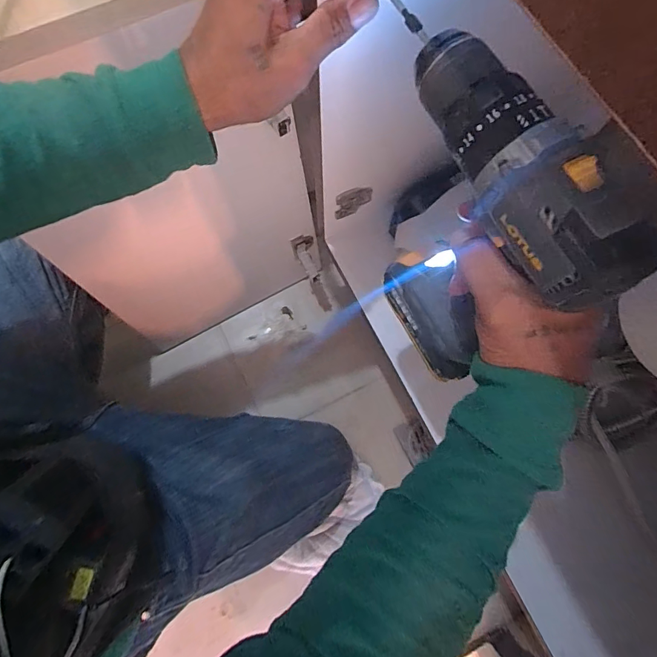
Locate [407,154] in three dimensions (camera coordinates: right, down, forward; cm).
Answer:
(9.9, -21.8, 51.4)

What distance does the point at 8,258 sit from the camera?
1.596ft

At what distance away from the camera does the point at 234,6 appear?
0.797ft

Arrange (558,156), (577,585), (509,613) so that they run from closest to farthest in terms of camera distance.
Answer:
(558,156), (577,585), (509,613)

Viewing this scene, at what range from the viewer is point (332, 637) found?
24.6 centimetres

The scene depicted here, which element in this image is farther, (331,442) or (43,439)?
(331,442)

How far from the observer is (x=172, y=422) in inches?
21.11

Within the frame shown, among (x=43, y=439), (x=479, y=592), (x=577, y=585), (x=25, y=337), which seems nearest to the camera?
(x=479, y=592)

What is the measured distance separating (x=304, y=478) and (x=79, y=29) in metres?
0.521

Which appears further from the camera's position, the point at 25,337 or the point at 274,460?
the point at 274,460

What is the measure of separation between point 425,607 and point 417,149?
0.469 meters

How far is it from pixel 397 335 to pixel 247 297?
0.326 metres

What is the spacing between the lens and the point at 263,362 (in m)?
0.774

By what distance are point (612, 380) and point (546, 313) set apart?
12.47 inches

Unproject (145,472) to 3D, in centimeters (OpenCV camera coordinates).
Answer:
(-19.6, 15.4, 46.6)

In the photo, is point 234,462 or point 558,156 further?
point 234,462

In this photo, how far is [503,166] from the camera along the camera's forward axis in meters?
0.188

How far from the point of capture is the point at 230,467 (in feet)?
1.684

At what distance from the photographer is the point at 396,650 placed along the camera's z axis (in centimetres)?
22.8

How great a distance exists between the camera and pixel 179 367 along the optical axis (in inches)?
29.84

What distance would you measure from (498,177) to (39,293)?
0.508 meters

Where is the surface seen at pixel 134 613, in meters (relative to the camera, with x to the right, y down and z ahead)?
(-0.177, 0.260, 0.406)

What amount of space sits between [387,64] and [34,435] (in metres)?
0.527
